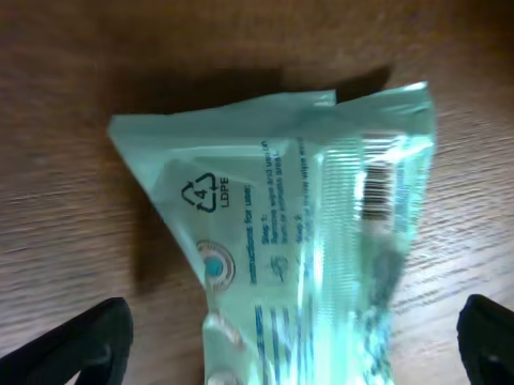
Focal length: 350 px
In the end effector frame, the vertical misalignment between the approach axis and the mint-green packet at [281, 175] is 4.1 cm up.
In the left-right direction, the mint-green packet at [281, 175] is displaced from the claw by 0.4 cm to the left.
